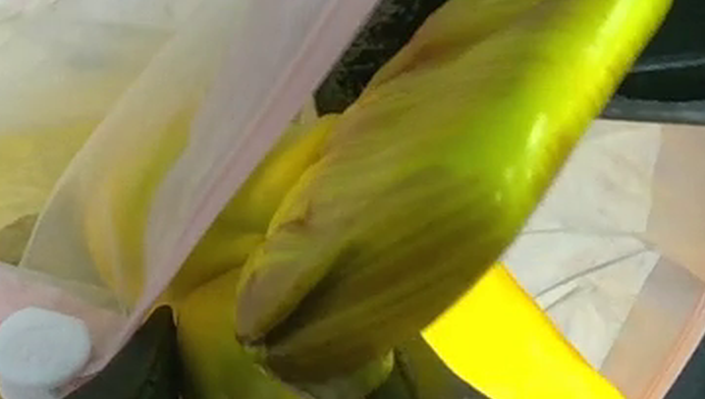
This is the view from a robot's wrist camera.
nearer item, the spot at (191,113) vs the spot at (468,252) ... The spot at (468,252).
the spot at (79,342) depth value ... 0.13 metres.
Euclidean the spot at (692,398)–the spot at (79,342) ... 0.40 metres.
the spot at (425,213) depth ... 0.09 metres.
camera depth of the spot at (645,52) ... 0.12 metres.
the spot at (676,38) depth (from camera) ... 0.11 metres.
